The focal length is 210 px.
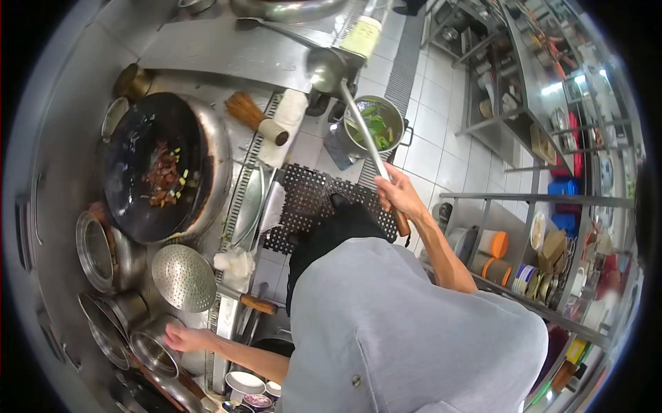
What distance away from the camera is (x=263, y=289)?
1.29 metres

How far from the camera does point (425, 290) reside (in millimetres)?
260

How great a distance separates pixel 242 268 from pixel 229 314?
215 mm

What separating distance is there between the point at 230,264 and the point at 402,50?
1.95 metres

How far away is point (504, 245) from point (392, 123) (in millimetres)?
847

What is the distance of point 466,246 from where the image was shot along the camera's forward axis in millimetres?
1169

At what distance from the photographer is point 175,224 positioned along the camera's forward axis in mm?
524

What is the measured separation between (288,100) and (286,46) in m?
0.23

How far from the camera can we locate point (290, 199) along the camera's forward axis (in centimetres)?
135.9

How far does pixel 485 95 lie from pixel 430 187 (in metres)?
0.95

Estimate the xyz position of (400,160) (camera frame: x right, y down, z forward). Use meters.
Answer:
(0.523, -0.366, 1.416)

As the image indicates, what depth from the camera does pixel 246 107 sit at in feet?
1.81

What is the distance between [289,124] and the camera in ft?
1.93

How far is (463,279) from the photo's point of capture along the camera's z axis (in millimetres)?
342

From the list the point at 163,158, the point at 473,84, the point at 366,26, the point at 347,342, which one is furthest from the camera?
the point at 473,84

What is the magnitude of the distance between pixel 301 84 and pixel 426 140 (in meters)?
1.20

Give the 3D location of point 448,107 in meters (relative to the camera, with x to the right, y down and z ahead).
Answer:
(1.012, -0.875, 1.403)

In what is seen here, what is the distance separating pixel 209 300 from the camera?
58.9 cm

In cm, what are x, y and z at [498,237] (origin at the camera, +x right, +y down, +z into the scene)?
(86.5, 13.2, 80.3)

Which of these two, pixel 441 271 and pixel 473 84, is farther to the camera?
pixel 473 84

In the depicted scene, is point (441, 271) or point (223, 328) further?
point (223, 328)

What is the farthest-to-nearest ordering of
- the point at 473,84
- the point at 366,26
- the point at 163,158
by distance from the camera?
the point at 473,84 → the point at 366,26 → the point at 163,158
